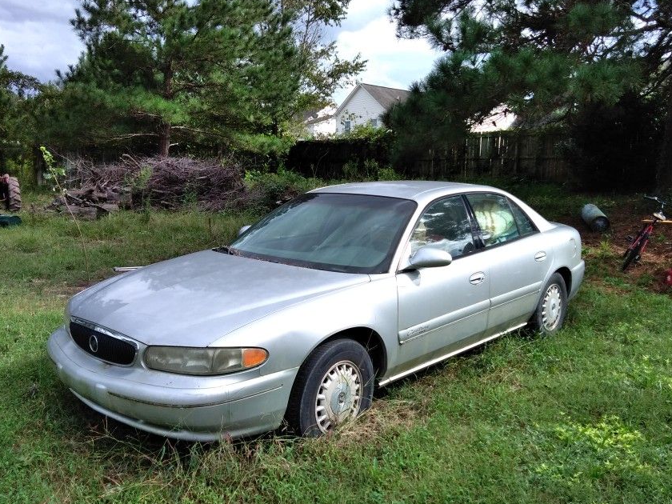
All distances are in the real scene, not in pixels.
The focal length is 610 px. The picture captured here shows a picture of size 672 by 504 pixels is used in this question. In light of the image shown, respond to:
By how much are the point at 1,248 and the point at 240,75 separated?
8.68 m

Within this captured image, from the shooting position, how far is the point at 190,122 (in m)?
16.8

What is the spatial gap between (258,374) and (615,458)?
1885mm

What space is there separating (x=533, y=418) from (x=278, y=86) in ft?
47.2

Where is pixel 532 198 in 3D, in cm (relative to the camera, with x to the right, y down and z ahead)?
(423, -116, 1296)

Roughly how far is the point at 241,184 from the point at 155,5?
212 inches

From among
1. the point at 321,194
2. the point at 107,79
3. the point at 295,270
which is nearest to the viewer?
the point at 295,270

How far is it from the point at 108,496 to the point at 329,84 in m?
28.5

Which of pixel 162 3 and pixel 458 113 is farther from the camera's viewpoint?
pixel 162 3

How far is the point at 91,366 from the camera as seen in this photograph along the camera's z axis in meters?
3.25

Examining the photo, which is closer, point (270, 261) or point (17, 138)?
point (270, 261)

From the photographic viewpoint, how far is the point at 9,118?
20225 millimetres

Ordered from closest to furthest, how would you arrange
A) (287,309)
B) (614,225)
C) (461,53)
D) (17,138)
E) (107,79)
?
(287,309) < (461,53) < (614,225) < (107,79) < (17,138)

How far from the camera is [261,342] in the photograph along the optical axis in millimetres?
2979

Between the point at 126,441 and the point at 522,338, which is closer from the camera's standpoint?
the point at 126,441

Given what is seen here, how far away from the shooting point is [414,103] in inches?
319

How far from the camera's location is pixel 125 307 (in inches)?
133

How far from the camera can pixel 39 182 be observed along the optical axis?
2154 centimetres

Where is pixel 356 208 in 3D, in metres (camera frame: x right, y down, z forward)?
(0.15, -0.31, 4.31)

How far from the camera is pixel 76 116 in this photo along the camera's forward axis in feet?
51.9

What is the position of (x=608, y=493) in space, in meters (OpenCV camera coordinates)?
(1.28, 1.13, 2.84)

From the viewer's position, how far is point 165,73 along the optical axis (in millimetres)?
16282

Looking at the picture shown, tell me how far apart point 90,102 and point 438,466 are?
15.0m
